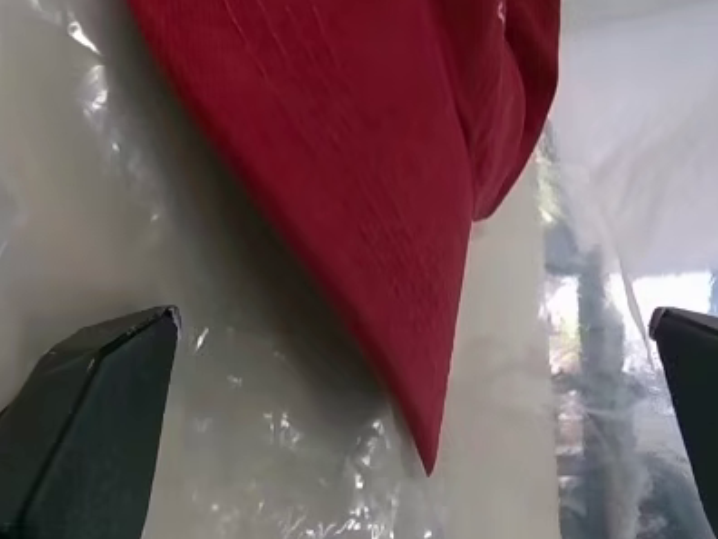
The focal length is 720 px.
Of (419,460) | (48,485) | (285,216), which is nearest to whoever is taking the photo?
(48,485)

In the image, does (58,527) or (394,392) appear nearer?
(58,527)

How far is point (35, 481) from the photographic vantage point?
0.062 meters

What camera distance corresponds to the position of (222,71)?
100 mm

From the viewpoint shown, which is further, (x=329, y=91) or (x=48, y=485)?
(x=329, y=91)

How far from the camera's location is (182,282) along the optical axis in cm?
11.3

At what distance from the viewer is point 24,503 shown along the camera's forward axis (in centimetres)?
6.0

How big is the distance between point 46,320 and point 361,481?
0.073 meters

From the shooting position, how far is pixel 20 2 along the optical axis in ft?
0.319

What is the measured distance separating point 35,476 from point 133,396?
21mm

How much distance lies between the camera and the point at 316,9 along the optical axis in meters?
0.116

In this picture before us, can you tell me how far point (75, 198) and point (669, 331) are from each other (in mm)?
86

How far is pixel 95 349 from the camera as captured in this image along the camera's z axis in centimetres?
7.9

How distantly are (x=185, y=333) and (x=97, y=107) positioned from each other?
0.035 meters

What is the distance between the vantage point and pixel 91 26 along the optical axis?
4.06 inches

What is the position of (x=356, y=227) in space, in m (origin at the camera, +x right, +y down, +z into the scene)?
(0.000, -0.007, 0.117)

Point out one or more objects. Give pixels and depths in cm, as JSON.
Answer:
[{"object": "cap", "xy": [359, 98], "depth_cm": 12.5}]

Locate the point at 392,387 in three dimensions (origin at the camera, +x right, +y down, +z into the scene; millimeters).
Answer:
(6, 21, 126)
